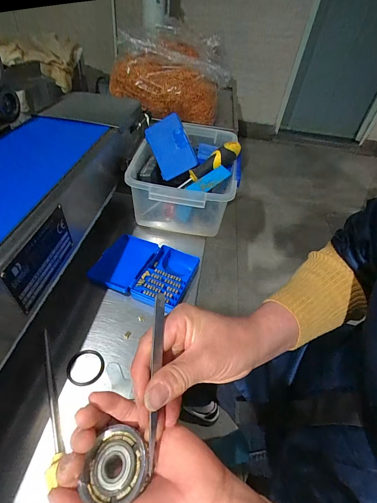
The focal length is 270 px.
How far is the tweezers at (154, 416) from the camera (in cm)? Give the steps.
Edge pixels: (161, 294), (149, 469)
True size across the line of sight ≈ 13.5 cm
Size in pixels = √((161 - 149)² + (469 - 294)²) = 175 px
Distance = focal length · true size / size in pixels = 270 · 13.5 / 175 = 20.8 cm
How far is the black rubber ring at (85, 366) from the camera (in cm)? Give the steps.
Edge pixels: (66, 368), (104, 368)
True size across the line of sight ≈ 4.4 cm
Size in pixels = 104 - 66 = 38 px
Distance = focal length · true size / size in pixels = 270 · 4.4 / 38 = 31.3 cm
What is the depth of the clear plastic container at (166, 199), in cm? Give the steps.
Edge pixels: (186, 123), (186, 234)
True size across the line of sight ≈ 21.8 cm
Size in pixels = 234 - 123 = 111 px
Distance = focal length · true size / size in pixels = 270 · 21.8 / 111 = 53.0 cm
